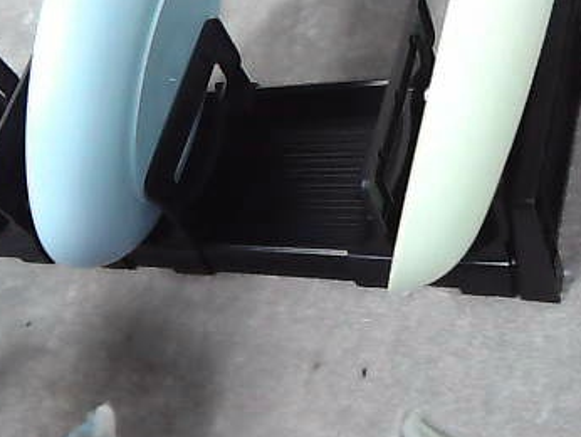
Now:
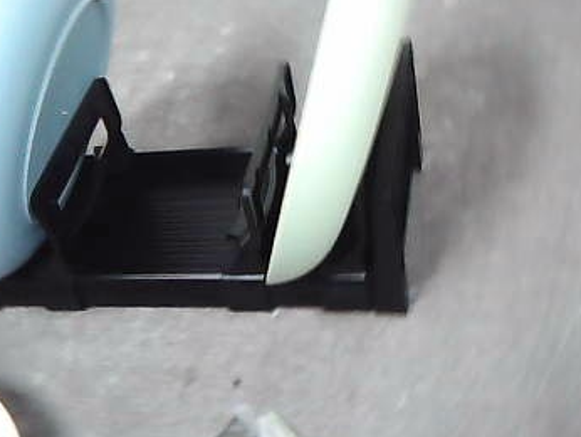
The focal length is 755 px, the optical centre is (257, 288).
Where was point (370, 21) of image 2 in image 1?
[497, 44]
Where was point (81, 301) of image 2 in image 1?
[209, 267]
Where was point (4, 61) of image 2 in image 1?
[88, 78]
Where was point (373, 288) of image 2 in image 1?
[518, 277]
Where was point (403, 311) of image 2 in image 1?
[554, 300]
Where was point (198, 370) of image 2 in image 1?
[325, 354]
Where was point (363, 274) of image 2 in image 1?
[506, 263]
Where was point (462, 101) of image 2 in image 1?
out of view
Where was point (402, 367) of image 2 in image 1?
[547, 370]
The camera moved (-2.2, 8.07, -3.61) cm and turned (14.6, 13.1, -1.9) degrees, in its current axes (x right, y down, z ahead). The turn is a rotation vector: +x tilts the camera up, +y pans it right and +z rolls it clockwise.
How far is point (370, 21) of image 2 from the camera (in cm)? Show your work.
Match in image 1: (497, 44)
Lens distortion: small
With the camera's turn undone = (497, 44) rotated by (-14.6, -13.1, 1.9) degrees = (314, 256)
Disparity in y = 256 − 21 = 235 px
Pixels from centre = 256 − 288 = -32 px
Depth = (focal length × move down − pixels from centre × move ahead) ÷ disparity = (755 × 8.07 − (-32) × (-3.61)) ÷ 235 = (6092.85 − 115.52) ÷ 235 = 5977.33 ÷ 235 = 25.4 cm
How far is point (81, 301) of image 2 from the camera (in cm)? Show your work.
Match in image 1: (209, 267)
Lens distortion: small
With the camera's turn undone = (209, 267) rotated by (-14.6, -13.1, 1.9) degrees = (23, 462)
Disparity in y = 462 − 301 = 161 px
Pixels from centre = 462 − 288 = 174 px
Depth = (focal length × move down − pixels from centre × move ahead) ÷ disparity = (755 × 8.07 − 174 × (-3.61)) ÷ 161 = (6092.85 − (-628.14)) ÷ 161 = 6720.99 ÷ 161 = 41.7 cm
